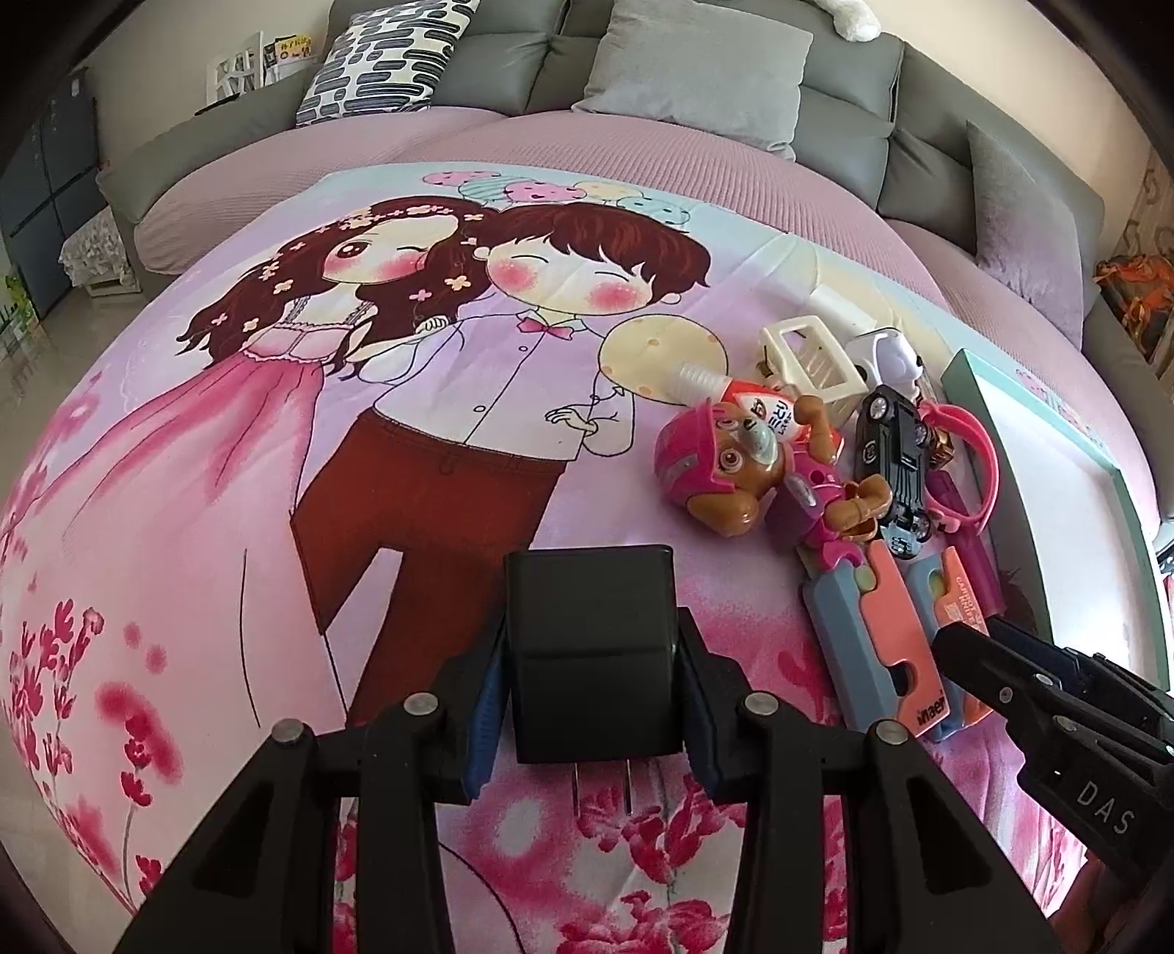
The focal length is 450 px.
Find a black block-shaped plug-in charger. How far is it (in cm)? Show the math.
Location: (588, 617)
Opposite edges: (510, 658), (675, 651)
Span in pixels = sqrt((675 - 510)^2 + (658 - 651)^2) = 165 px
Real span: about 3.7 cm
Distance = focal length * real span / span in pixels = 450 * 3.7 / 165 = 10.1 cm
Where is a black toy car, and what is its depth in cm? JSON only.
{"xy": [894, 439], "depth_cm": 15.5}
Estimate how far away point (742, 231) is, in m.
0.294
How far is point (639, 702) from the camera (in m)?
0.094
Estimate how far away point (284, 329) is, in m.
0.181
